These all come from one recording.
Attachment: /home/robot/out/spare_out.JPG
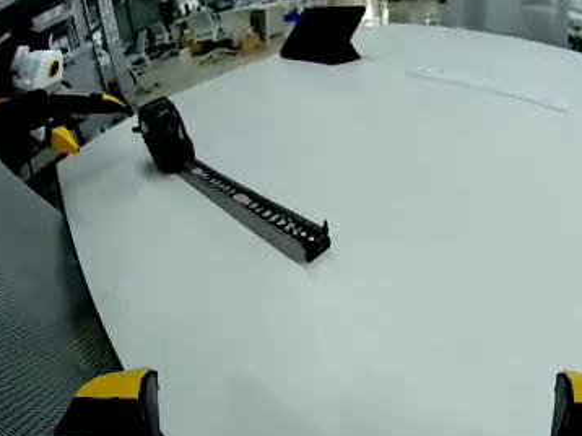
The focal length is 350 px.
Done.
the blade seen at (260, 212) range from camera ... 0.299 m
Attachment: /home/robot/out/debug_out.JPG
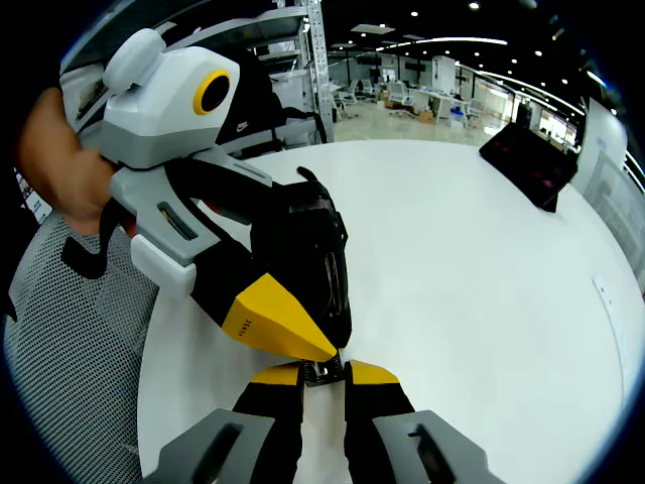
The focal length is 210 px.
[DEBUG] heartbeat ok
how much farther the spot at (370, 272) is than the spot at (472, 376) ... 0.073 m
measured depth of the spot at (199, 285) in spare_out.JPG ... 0.258 m
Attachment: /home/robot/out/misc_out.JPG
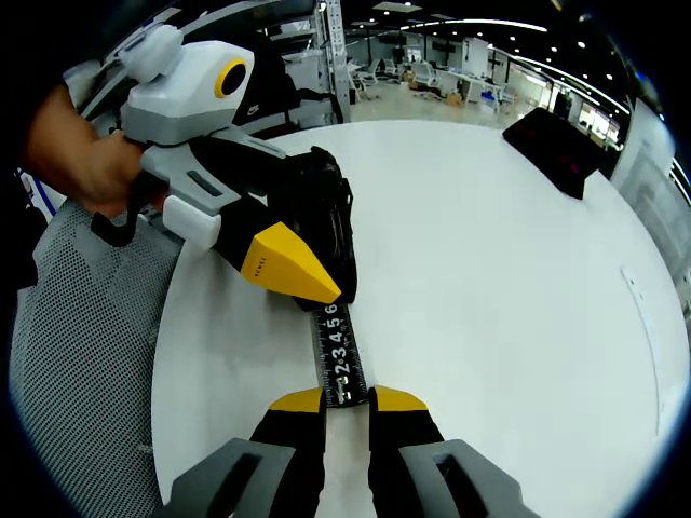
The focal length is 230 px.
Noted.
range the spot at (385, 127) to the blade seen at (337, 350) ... 0.406 m
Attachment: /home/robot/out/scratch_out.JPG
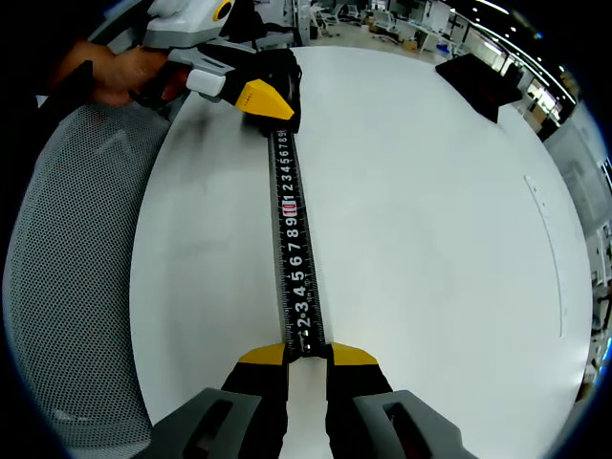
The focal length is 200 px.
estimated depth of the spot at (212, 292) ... 0.140 m
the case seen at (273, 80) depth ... 0.145 m
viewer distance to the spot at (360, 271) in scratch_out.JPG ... 0.145 m
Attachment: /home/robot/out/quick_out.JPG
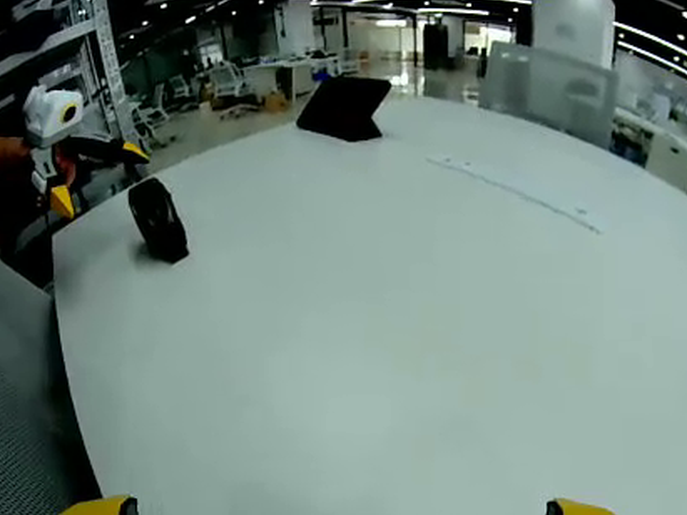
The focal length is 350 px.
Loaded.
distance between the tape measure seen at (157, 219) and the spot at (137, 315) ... 0.114 m
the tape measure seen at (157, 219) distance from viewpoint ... 0.364 m
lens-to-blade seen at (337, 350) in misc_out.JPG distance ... 0.136 m
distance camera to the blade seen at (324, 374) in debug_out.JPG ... 0.118 m
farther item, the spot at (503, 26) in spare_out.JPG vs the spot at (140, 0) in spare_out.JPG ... the spot at (140, 0) in spare_out.JPG
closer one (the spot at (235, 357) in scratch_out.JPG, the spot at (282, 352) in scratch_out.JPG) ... the spot at (282, 352) in scratch_out.JPG
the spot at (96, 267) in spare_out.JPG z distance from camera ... 0.306 m
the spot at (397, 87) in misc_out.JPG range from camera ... 3.207 m
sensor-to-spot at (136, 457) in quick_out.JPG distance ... 0.186 m
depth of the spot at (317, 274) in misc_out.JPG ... 0.115 m
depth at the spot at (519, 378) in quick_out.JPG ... 0.223 m
